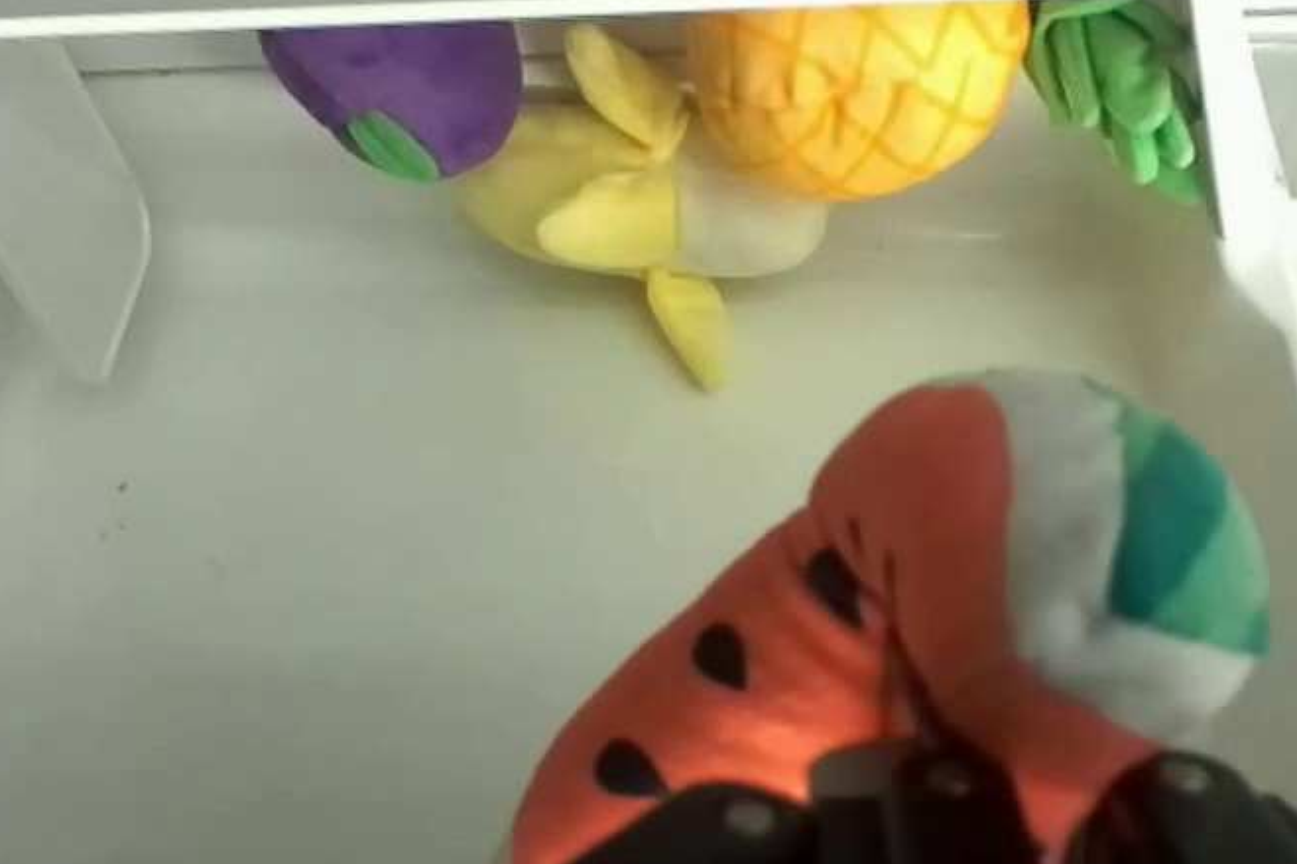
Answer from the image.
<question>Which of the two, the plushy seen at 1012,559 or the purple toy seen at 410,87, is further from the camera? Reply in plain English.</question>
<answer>That would be the purple toy.</answer>
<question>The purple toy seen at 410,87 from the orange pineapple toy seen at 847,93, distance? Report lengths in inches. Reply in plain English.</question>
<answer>Somewhere around 5.0 in.</answer>
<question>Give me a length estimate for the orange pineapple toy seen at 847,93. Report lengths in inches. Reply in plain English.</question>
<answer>around 3.5 in</answer>
